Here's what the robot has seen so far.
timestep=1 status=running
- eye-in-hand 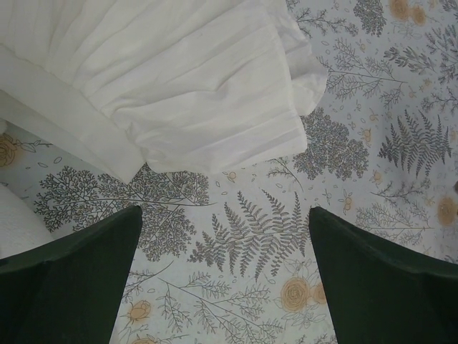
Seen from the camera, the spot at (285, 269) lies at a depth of 0.321 meters.
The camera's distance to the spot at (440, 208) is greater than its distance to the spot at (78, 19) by 0.202 meters.
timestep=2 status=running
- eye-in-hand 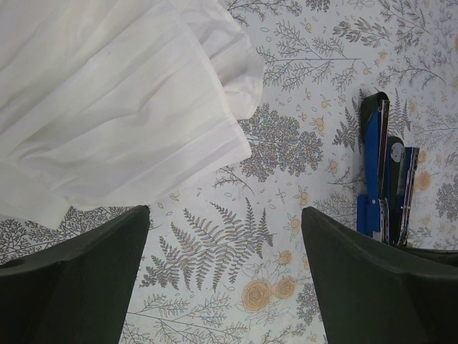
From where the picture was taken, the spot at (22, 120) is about 0.208 meters away.
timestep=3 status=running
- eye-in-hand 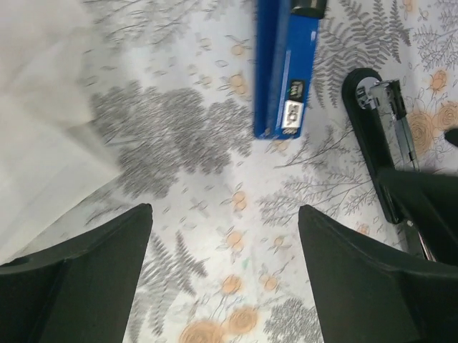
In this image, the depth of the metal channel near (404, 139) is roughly 0.236 meters.
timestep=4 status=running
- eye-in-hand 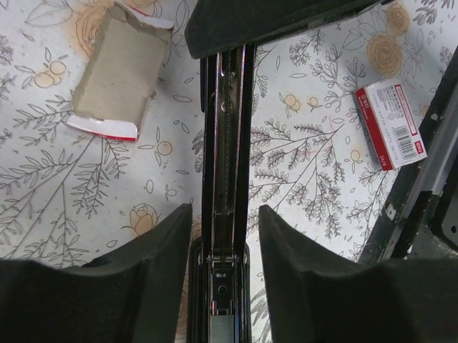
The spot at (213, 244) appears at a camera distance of 0.136 meters.
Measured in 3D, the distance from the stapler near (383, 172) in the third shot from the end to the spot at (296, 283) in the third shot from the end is 0.186 meters.
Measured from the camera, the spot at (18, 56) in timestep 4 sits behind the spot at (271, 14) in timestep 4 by 0.051 meters.
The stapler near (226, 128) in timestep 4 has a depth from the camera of 0.131 meters.
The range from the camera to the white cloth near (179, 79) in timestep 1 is 0.255 meters.
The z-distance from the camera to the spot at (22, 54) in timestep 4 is 0.155 meters.
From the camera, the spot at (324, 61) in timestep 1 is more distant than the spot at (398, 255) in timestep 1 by 0.268 meters.
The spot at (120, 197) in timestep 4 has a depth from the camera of 0.165 meters.
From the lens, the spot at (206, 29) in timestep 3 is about 0.213 meters away.
